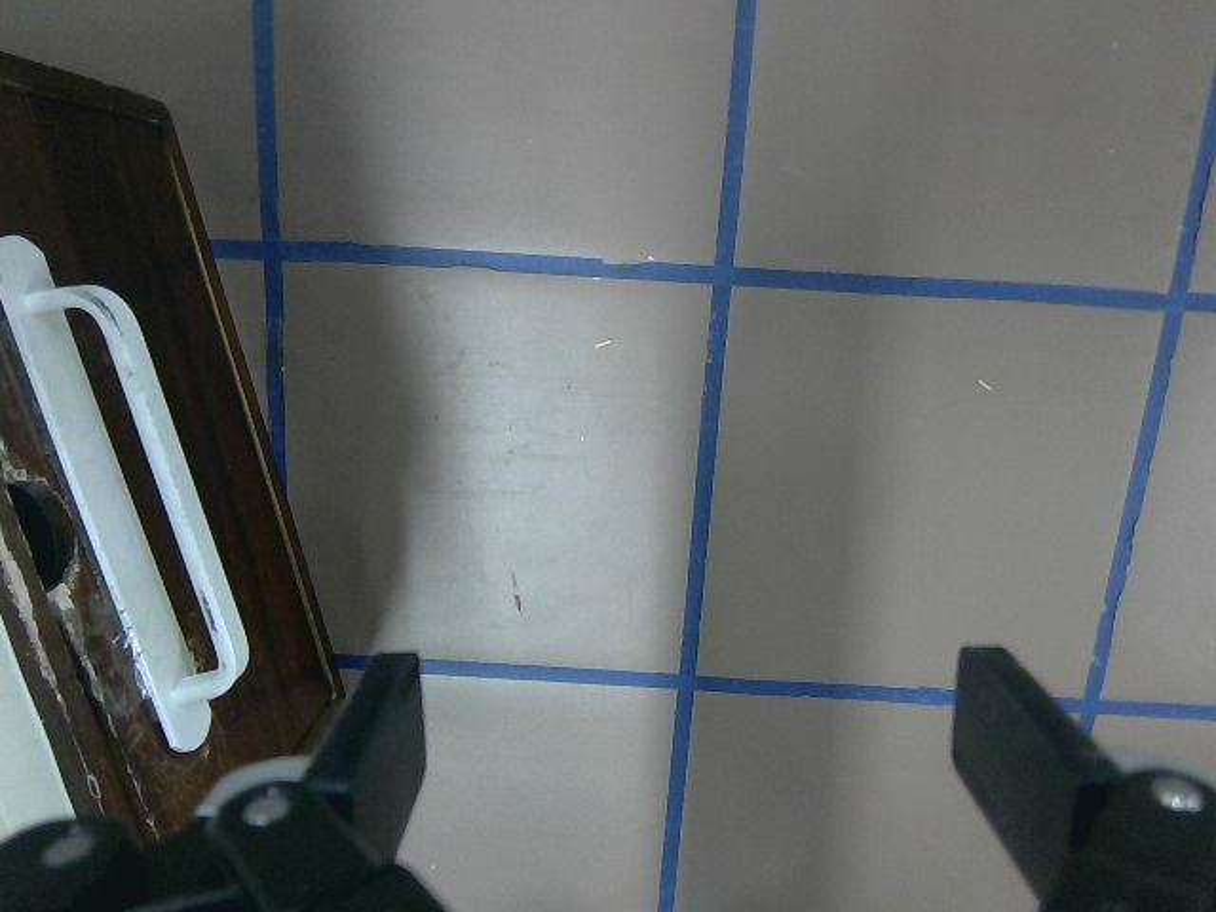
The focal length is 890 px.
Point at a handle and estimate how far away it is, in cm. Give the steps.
Location: (179, 692)
Edge pixels: (60, 289), (210, 697)
Apparent span = √((210 - 60)² + (697 - 289)²) = 435 px
Real span ≈ 16.0 cm
Depth = focal length · real span / apparent span = 890 · 16.0 / 435 = 32.7 cm
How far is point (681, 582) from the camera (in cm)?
50.6
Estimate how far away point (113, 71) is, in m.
0.444
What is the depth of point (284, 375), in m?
0.479
